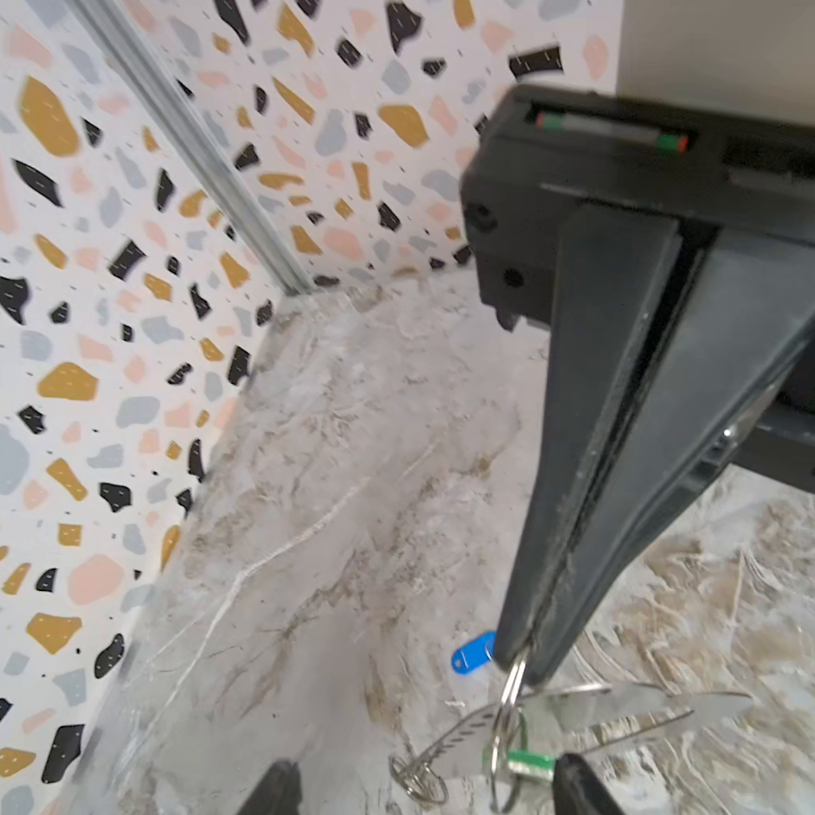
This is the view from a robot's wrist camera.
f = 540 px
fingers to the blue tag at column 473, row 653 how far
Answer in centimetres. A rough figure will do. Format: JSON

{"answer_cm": 38}

